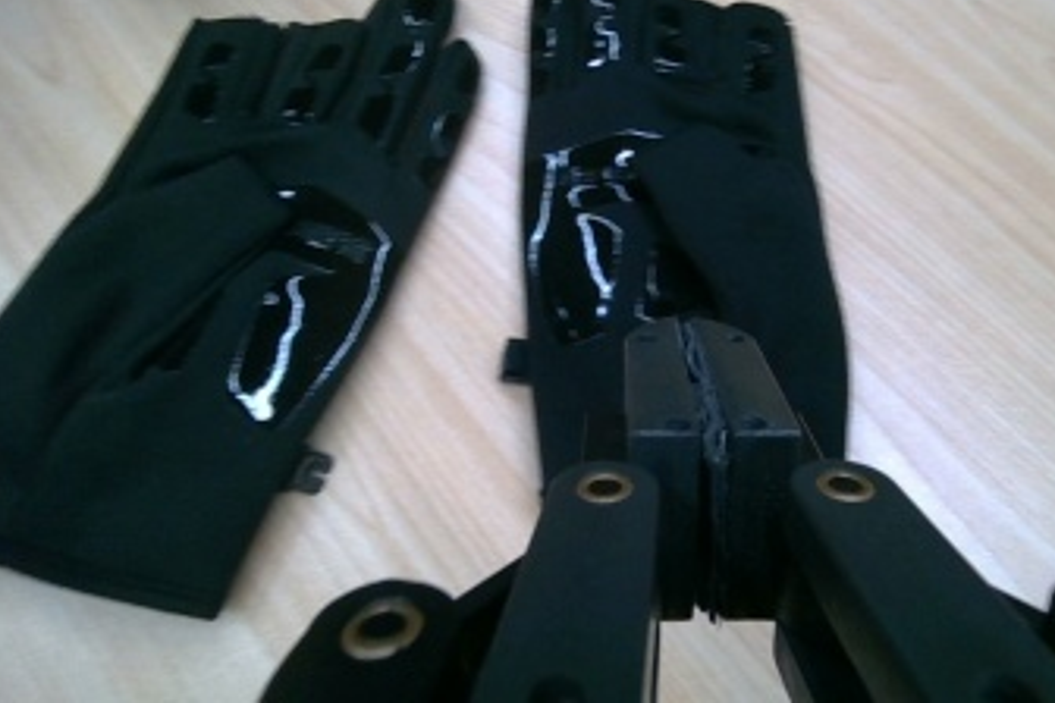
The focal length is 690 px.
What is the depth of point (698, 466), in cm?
7.9
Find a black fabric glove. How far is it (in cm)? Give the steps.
Position in the image: (158, 365)
Endpoints: (42, 576), (354, 24)
Apparent span = sqrt((354 - 42)**2 + (576 - 24)**2) = 634 px
Real span ~ 18.3 cm
Depth = focal length * real span / apparent span = 690 * 18.3 / 634 = 19.9 cm
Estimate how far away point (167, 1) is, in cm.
24.9
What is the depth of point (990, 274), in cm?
22.9
